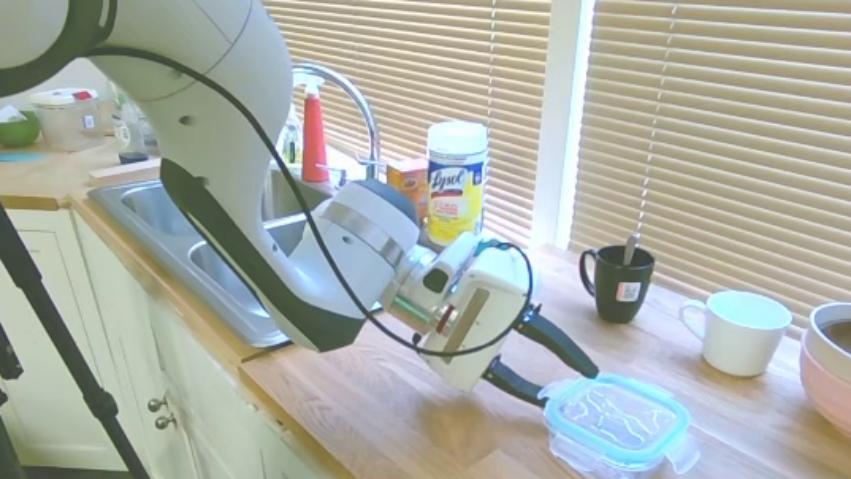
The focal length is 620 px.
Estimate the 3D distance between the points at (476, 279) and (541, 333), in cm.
9.1
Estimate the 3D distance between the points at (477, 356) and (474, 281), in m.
0.109
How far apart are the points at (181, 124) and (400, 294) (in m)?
0.307
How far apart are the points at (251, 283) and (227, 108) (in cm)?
17.1
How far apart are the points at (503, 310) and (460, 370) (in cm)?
12.5
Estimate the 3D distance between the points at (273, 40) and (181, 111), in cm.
7.9
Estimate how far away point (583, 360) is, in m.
0.659
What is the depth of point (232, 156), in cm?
43.9
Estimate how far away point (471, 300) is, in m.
0.665
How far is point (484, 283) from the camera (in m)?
0.633
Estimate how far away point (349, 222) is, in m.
0.585
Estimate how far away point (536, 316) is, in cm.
65.8
